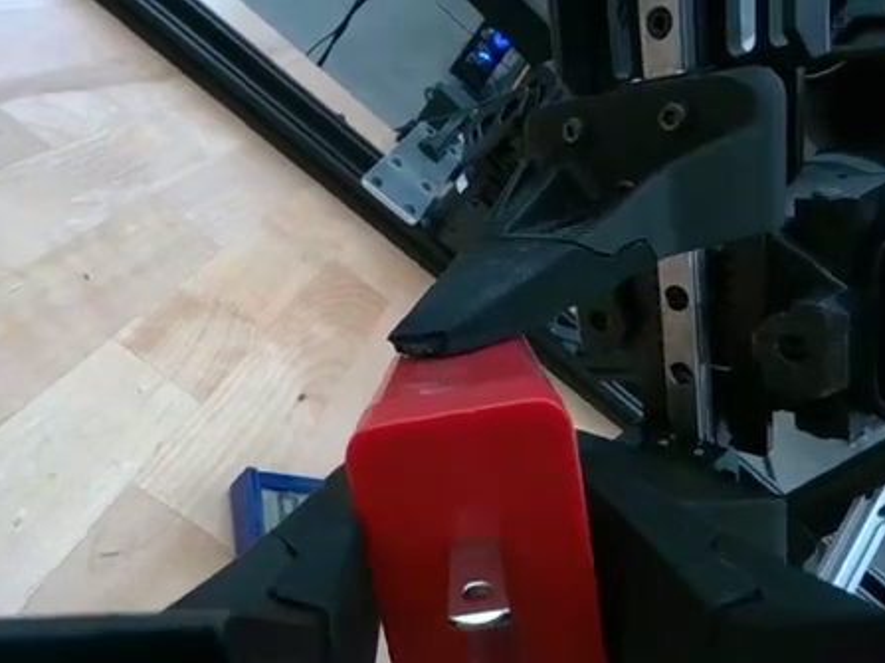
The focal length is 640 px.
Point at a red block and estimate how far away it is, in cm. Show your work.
Location: (464, 462)
Edges: (369, 552), (587, 522)
Span in pixels = sqrt((587 - 369)**2 + (552 - 522)**2) = 220 px
Physical span ~ 2.7 cm
Depth = focal length * physical span / span in pixels = 640 * 2.7 / 220 = 7.9 cm
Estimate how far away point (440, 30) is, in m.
3.380
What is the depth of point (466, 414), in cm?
7.4
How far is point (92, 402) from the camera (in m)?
0.247
